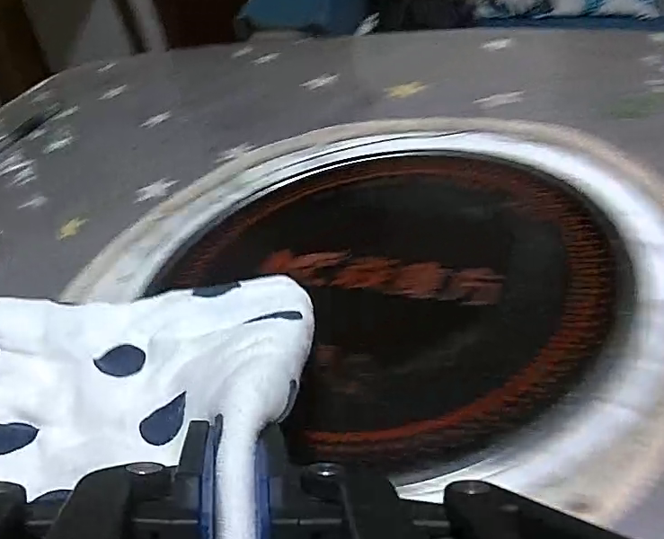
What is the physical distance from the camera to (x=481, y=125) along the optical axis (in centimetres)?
40.0

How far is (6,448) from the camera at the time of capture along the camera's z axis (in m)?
0.18

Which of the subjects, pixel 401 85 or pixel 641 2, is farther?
pixel 641 2

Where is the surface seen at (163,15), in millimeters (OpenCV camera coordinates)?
(-702, -1107, 2689)

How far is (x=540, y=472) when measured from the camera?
0.20m

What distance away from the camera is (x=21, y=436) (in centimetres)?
18.9

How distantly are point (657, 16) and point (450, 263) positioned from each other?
1503mm

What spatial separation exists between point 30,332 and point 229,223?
0.16 metres

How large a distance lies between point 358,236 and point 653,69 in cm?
26.4

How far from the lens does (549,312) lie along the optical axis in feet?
0.85

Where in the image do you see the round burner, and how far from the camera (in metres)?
(420, 302), 0.282 metres

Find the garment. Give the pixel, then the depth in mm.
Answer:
(16, 375), 215 mm

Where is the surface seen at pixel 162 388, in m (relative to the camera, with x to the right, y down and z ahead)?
(-0.050, 0.035, 0.191)

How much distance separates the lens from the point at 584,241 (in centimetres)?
29.0

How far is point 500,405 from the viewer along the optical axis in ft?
0.74

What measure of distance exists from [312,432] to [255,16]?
1.41 meters

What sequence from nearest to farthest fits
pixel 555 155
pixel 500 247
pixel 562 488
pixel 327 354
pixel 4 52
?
pixel 562 488, pixel 327 354, pixel 500 247, pixel 555 155, pixel 4 52

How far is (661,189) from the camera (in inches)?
12.05

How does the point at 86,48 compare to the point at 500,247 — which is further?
the point at 86,48
